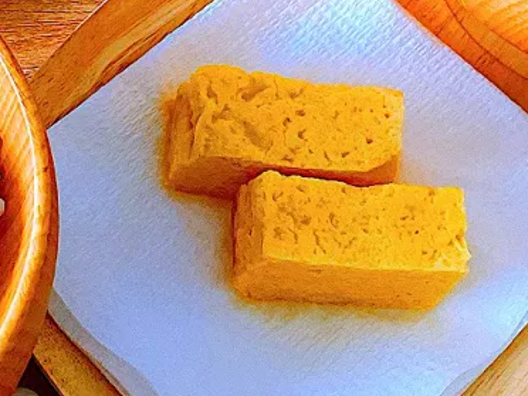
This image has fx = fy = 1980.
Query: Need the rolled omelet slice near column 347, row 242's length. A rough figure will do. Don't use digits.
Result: six centimetres
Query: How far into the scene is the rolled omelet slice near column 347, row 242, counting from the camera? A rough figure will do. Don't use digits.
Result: fifty-three centimetres
